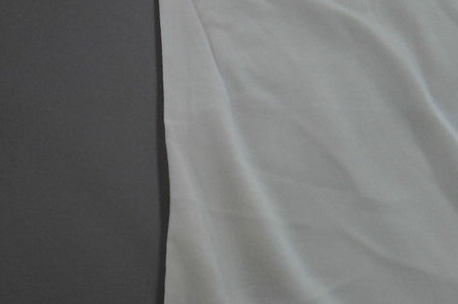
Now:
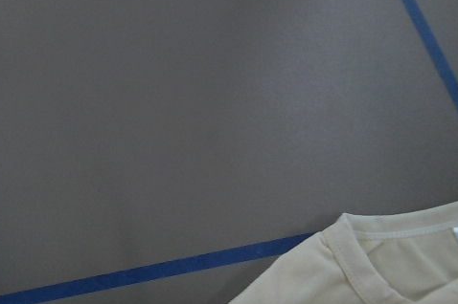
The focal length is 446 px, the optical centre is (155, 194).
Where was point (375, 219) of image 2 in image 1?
out of view
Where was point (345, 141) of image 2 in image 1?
out of view
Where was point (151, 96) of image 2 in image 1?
out of view
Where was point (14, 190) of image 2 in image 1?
out of view
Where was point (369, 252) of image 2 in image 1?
out of view
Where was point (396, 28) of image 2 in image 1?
out of view
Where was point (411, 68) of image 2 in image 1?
out of view
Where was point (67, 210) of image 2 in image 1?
out of view
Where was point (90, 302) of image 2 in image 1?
out of view
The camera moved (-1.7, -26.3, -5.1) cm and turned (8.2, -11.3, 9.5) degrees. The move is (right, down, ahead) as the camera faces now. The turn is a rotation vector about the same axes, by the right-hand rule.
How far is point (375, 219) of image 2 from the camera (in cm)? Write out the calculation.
Match in image 1: out of view, so can't triangulate
Depth: about 28.6 cm
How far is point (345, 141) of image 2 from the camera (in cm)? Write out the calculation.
Match in image 1: out of view, so can't triangulate
Depth: about 31.4 cm
